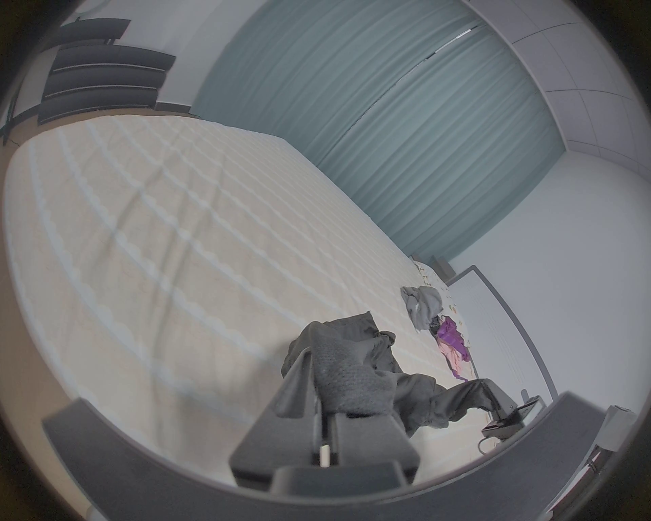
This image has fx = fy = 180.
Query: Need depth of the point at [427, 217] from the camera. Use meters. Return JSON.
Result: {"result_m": 1.55}
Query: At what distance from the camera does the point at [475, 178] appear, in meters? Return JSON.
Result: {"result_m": 1.24}
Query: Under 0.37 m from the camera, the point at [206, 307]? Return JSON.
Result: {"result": true}
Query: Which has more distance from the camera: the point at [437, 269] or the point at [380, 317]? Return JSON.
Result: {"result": "point at [437, 269]"}
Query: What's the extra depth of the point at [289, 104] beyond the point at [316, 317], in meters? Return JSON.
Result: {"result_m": 0.92}
